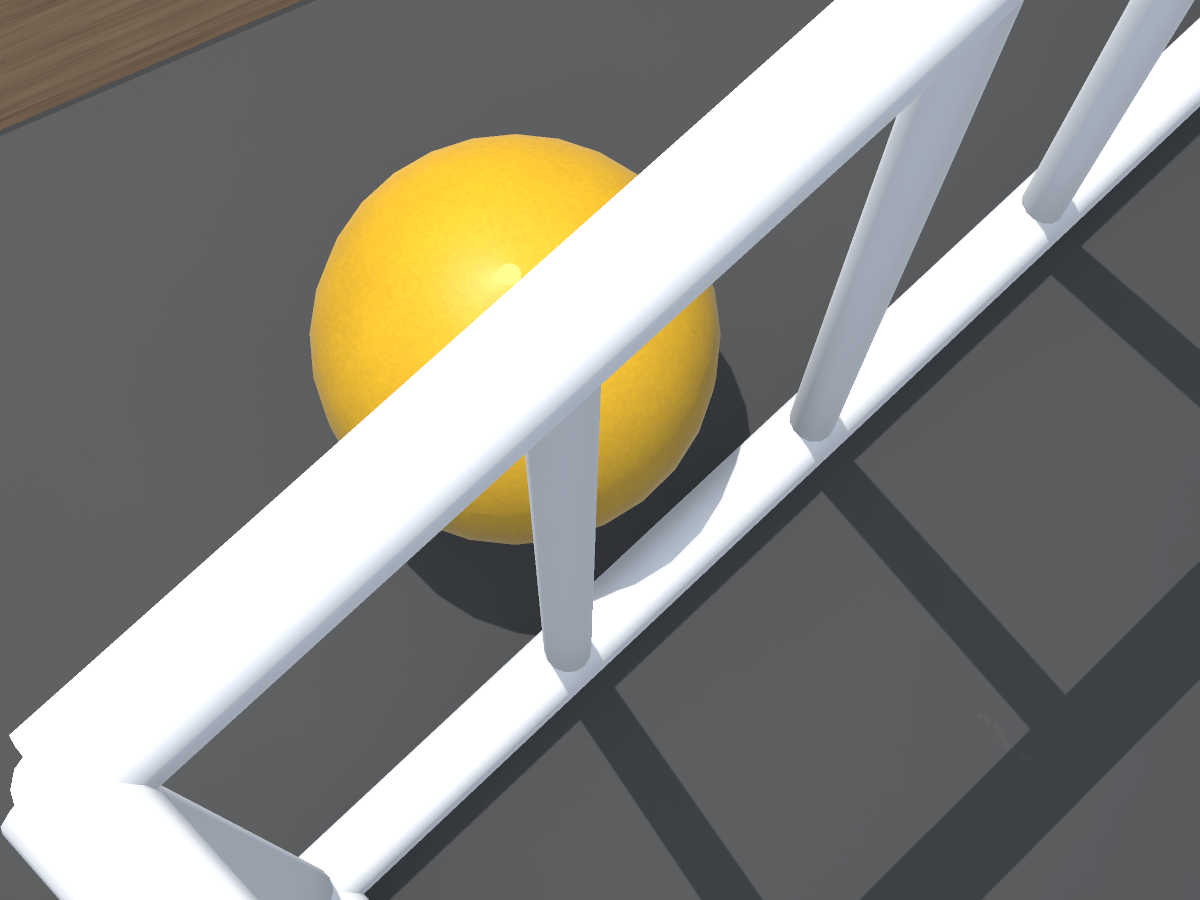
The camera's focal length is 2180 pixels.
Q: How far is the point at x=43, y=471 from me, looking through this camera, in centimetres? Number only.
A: 34.9
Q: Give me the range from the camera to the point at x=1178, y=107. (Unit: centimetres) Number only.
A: 35.4
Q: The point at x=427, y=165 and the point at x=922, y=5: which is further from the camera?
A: point at x=427, y=165
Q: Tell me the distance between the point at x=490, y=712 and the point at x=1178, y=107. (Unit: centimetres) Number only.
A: 14.8
